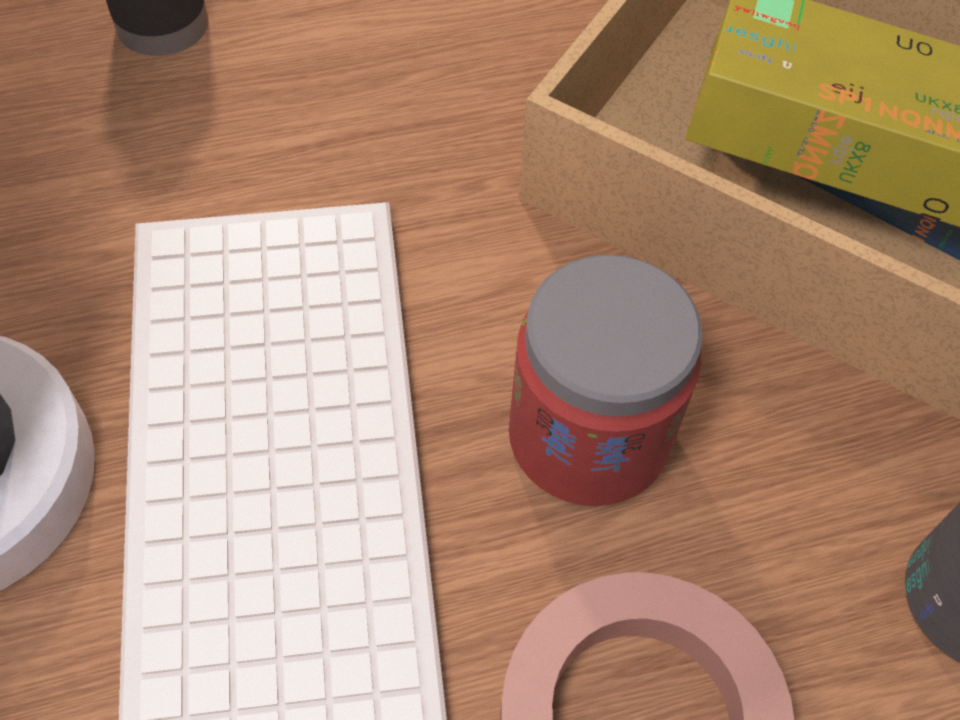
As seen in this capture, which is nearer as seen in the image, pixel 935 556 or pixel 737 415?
pixel 935 556

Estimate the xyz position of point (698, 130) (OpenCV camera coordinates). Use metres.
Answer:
(0.104, -0.110, 0.540)

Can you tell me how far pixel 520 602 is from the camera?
19.43 inches

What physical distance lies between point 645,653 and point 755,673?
0.160 ft

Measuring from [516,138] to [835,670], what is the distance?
1.064 feet

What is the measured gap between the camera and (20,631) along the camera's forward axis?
1.579 feet

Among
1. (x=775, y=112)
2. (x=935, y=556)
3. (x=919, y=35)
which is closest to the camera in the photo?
(x=935, y=556)

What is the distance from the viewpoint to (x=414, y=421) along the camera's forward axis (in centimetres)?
53.8

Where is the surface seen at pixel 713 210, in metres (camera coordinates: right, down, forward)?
(0.110, -0.070, 0.531)

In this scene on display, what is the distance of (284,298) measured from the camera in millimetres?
552

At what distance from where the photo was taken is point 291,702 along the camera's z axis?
453mm

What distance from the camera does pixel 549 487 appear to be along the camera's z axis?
20.02 inches

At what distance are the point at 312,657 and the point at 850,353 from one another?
0.294m

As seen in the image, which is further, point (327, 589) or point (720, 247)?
point (720, 247)

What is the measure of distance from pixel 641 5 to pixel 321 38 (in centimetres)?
19.0

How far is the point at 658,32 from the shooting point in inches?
26.28

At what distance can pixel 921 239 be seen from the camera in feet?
1.955

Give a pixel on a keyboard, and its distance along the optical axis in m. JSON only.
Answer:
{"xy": [274, 477], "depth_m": 0.506}
